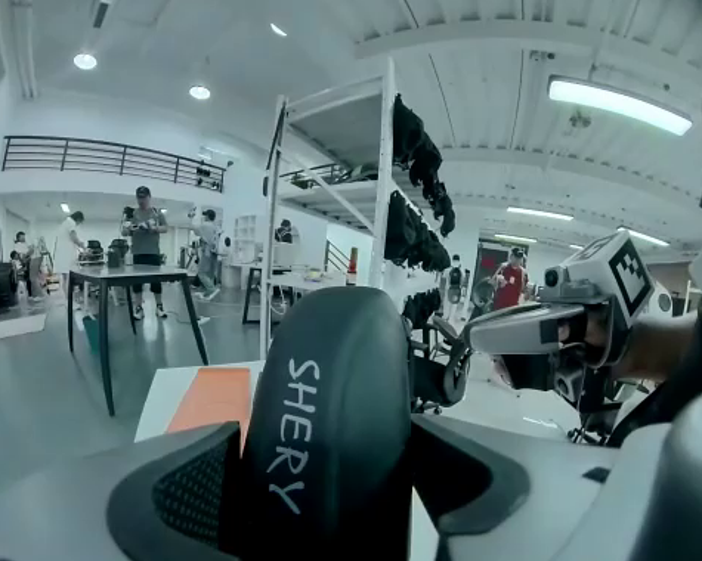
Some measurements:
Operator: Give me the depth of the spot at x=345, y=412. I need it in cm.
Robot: 8.7 cm
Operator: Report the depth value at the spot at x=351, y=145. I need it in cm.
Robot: 131.7 cm
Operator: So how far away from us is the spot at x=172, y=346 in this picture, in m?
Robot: 1.640 m
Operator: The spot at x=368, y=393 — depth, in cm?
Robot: 9.3 cm
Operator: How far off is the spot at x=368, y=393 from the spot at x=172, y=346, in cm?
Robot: 234.5 cm
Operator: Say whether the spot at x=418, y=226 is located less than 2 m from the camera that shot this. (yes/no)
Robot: Yes
